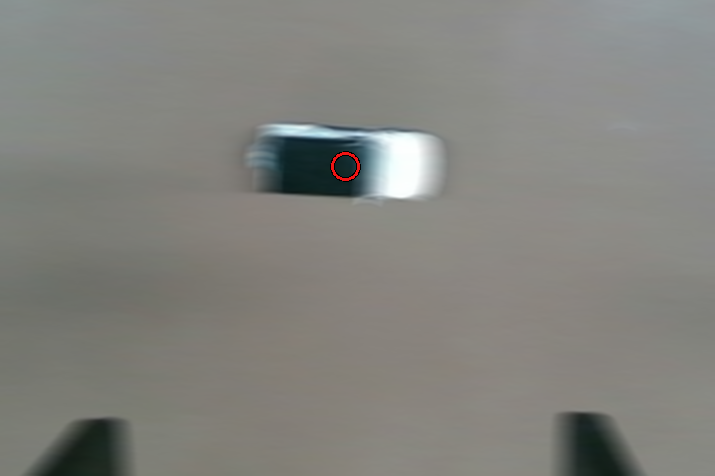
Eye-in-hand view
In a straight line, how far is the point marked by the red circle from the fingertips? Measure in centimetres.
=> 38.6 centimeters.
